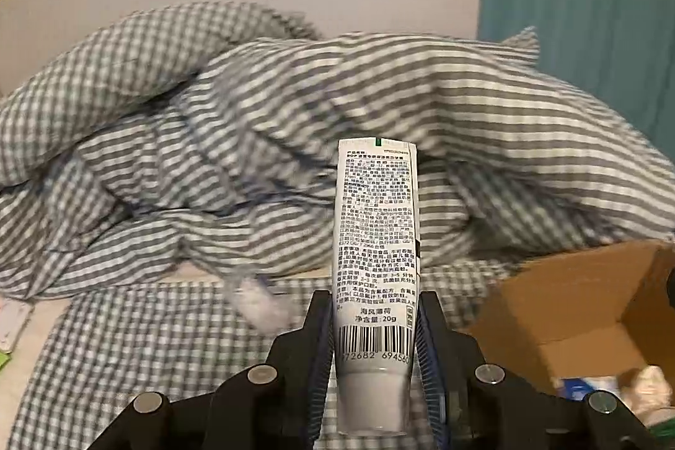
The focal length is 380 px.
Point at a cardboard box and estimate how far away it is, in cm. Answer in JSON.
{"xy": [592, 312], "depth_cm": 41.5}
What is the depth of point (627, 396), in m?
0.321
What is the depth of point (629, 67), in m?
1.517
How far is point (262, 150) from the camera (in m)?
0.434
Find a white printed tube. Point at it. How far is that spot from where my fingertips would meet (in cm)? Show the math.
Where the fingertips would meet: at (372, 306), depth ≈ 13.1 cm
White printed tube: at (375, 256), depth ≈ 12.8 cm
Ahead = object depth − fingertip depth = 12.8 − 13.1 = -0.3 cm
Right of the fingertips ≈ 0.1 cm
Down from the fingertips ≈ -1.8 cm
Distance = √(ahead² + right² + down²) = √((-0.3)² + 0.1² + (-1.8)²) = 1.8 cm
